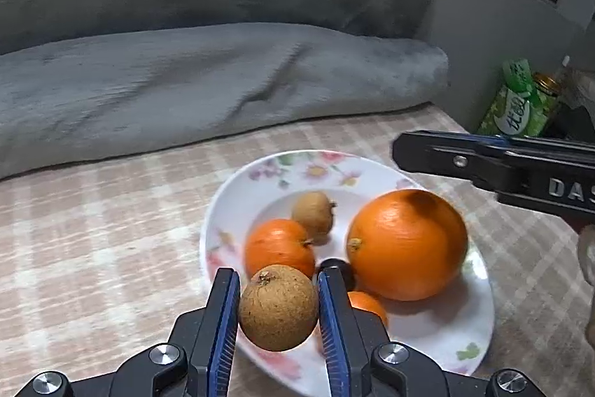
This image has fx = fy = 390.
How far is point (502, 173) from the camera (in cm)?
11.7
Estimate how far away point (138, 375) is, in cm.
7.2
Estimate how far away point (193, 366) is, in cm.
7.8
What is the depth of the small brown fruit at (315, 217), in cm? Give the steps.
Actual span ≈ 2.5 cm
Edge pixels: (291, 216), (333, 218)
Span in pixels = √((333 - 291)² + (218 - 216)²) = 42 px
Distance = focal length × actual span / span in pixels = 390 × 2.5 / 42 = 23.2 cm
